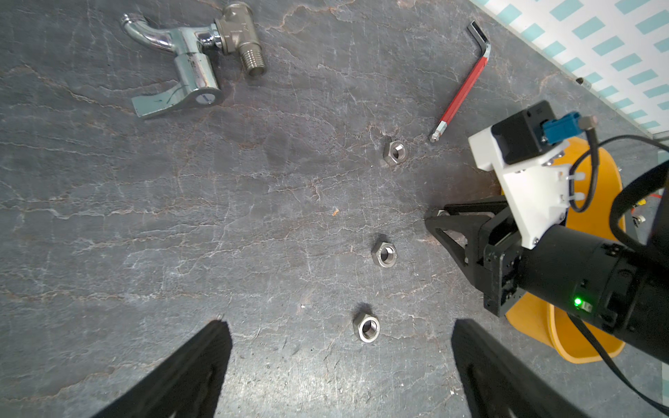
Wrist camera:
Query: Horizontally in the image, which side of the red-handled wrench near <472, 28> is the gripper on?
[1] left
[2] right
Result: [1]
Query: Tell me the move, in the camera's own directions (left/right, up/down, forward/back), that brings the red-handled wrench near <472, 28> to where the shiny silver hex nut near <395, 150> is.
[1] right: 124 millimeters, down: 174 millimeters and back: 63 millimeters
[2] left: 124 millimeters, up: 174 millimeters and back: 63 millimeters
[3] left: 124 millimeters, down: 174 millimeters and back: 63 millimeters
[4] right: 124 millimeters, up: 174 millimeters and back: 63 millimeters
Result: [3]
